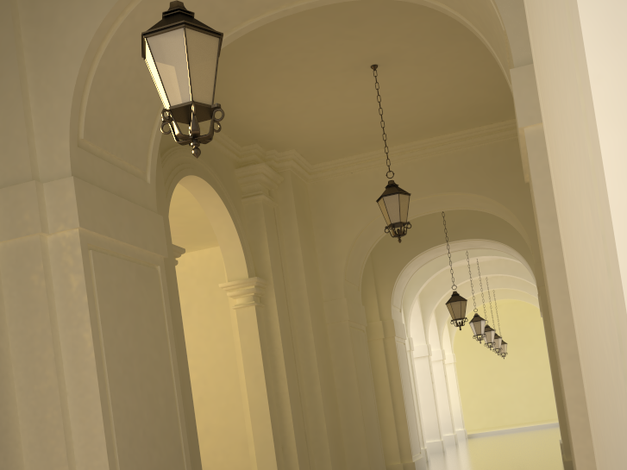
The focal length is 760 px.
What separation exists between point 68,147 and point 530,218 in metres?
9.26

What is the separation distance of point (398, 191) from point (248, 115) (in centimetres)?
305

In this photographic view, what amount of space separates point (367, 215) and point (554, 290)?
31.2 feet

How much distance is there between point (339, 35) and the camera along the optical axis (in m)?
10.4

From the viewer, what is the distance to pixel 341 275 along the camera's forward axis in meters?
14.6

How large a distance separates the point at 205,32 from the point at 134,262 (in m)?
3.26

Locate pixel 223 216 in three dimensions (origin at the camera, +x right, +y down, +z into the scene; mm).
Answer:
(-1440, -264, 12603)

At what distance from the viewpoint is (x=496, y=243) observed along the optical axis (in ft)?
60.9

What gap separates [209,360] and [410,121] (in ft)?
31.0

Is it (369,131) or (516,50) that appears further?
(369,131)

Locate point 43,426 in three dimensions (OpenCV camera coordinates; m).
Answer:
(-2.19, 1.54, 6.09)

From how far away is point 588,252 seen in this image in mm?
1282

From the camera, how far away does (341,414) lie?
14.0 metres

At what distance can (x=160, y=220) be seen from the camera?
7799mm

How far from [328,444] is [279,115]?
18.3 feet

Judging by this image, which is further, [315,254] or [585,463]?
[315,254]

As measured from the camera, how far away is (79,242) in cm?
640

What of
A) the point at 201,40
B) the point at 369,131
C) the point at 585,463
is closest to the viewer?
the point at 201,40

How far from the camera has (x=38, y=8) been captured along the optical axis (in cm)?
692

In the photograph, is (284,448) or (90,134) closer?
(90,134)

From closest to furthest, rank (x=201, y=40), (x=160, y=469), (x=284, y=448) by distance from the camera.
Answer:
(x=201, y=40), (x=160, y=469), (x=284, y=448)

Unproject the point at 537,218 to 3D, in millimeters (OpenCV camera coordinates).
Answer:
(1582, -117, 5364)

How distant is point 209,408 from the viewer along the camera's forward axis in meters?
19.7
